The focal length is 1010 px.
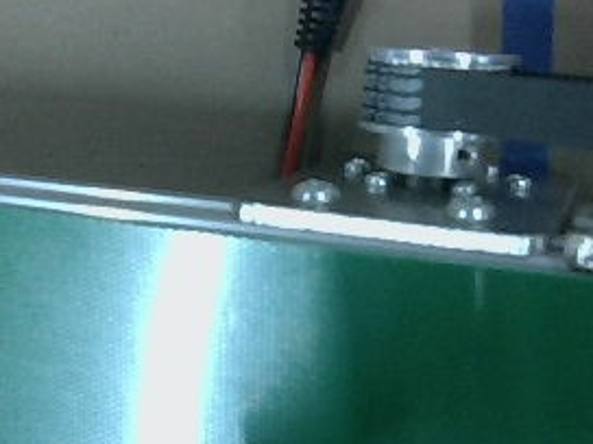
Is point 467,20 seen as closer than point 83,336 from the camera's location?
No

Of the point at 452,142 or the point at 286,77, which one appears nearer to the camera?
the point at 452,142

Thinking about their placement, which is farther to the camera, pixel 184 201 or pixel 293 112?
pixel 293 112

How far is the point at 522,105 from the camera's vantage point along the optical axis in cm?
15.9

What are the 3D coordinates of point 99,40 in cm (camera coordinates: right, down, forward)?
(-4.5, -4.1, 23.3)

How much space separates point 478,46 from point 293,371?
0.281ft

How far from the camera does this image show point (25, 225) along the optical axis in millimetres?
169

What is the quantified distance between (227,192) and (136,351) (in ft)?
0.23

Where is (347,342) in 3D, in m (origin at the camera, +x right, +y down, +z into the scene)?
(0.008, 0.019, 0.155)

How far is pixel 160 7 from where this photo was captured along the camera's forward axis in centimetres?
22.7

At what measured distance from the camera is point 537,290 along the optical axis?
0.14m

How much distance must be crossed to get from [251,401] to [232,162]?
0.08 meters

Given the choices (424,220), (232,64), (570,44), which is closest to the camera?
(424,220)

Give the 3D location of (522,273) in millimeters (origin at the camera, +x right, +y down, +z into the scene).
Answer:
(32, 7, 144)

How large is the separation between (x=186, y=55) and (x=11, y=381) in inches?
3.42

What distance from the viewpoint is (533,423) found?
0.15 meters

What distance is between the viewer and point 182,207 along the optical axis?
164 mm

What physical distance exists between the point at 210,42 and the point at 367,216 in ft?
0.28

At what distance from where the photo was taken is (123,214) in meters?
0.16

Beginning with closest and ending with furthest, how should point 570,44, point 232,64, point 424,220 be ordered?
point 424,220
point 570,44
point 232,64

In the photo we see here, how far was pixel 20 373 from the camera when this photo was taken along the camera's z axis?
0.17 metres

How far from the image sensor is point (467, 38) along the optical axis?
8.19 inches
